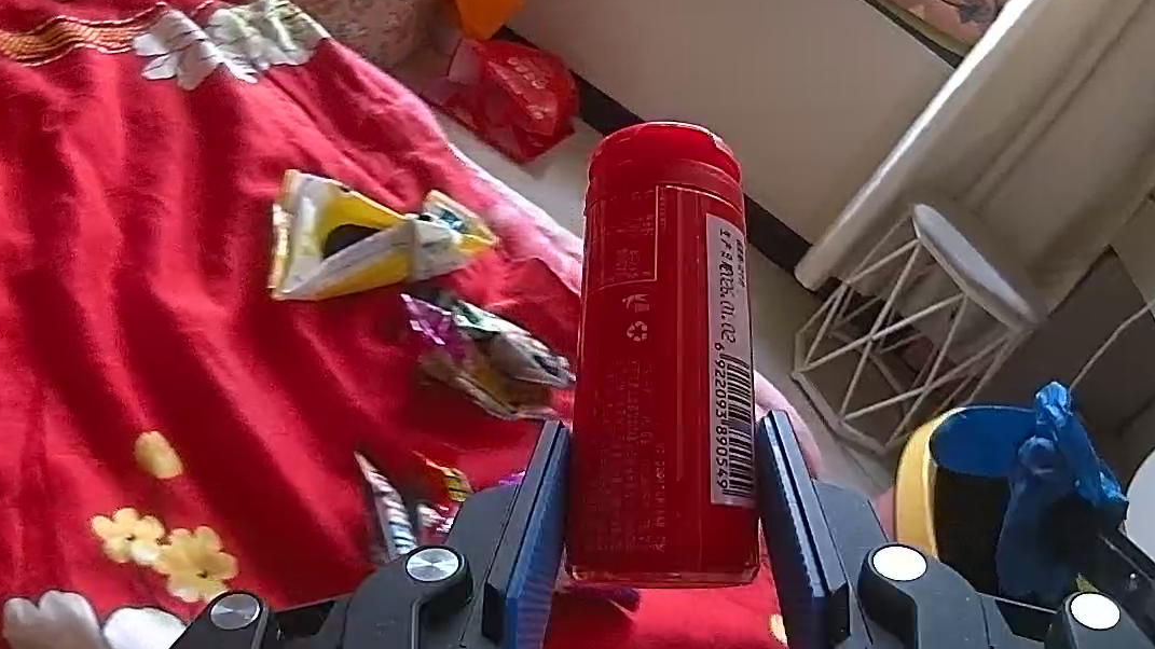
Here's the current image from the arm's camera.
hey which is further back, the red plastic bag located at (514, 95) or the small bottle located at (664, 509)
The red plastic bag is further.
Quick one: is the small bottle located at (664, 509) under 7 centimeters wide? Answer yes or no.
yes
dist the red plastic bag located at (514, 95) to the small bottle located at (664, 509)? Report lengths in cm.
They're about 137.3 centimeters apart.
